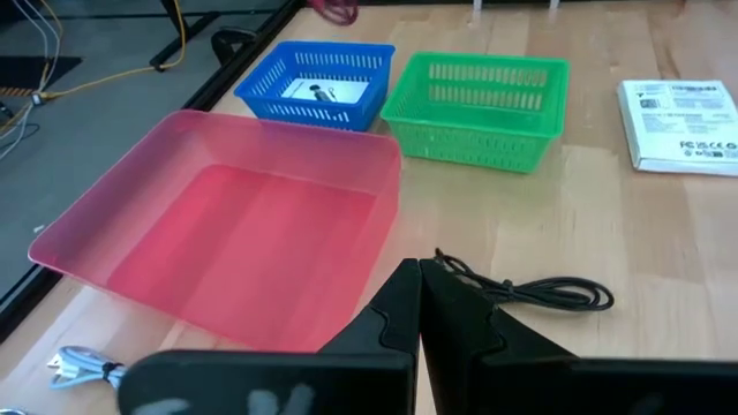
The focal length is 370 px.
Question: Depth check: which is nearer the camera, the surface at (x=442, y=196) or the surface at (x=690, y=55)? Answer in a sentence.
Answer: It's the surface at (x=442, y=196).

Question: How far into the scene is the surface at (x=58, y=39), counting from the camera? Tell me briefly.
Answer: 318.3 cm.

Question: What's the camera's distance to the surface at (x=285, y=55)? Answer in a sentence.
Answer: I'd estimate 46.9 cm.

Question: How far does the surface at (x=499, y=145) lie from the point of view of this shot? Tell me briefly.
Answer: Depth: 31.8 cm.

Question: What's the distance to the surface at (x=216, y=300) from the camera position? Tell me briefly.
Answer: Estimated at 31.0 cm.

